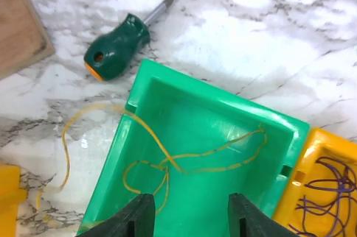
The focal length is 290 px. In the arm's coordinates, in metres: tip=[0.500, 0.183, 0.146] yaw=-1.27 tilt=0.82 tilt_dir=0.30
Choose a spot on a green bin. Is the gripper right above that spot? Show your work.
Green bin: pixel (201, 124)
Going straight down, the gripper lands at: (196, 175)
Error right in the image ≈ 0.005 m
Error up in the image ≈ 0.048 m
Image right, in the arm's axes = (cos(yaw), sin(yaw)) = (cos(-1.27), sin(-1.27)) = (0.296, -0.955)
Image up, in the arm's axes = (-sin(yaw), cos(yaw)) = (0.955, 0.296)
Move = error right × image right + error up × image up = 0.005 × (0.296, -0.955) + 0.048 × (0.955, 0.296) = (0.047, 0.009) m
Target = tip + move = (0.500, 0.183) + (0.047, 0.009) = (0.547, 0.192) m
Length of the move = √(0.047² + 0.009²) = 0.048 m
Lined up (within 0.02 m)? 0.048 ≥ 0.02, so no
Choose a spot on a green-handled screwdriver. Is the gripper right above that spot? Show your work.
Green-handled screwdriver: pixel (120, 45)
Going straight down, the gripper lands at: (196, 175)
Error right in the image ≈ -0.059 m
Error up in the image ≈ 0.110 m
Image right, in the arm's axes = (cos(yaw), sin(yaw)) = (cos(-1.27), sin(-1.27)) = (0.296, -0.955)
Image up, in the arm's axes = (-sin(yaw), cos(yaw)) = (0.955, 0.296)
Move = error right × image right + error up × image up = -0.059 × (0.296, -0.955) + 0.110 × (0.955, 0.296) = (0.088, 0.089) m
Target = tip + move = (0.500, 0.183) + (0.088, 0.089) = (0.588, 0.272) m
Length of the move = √(0.088² + 0.089²) = 0.125 m
Lined up (within 0.02 m)? 0.125 ≥ 0.02, so no
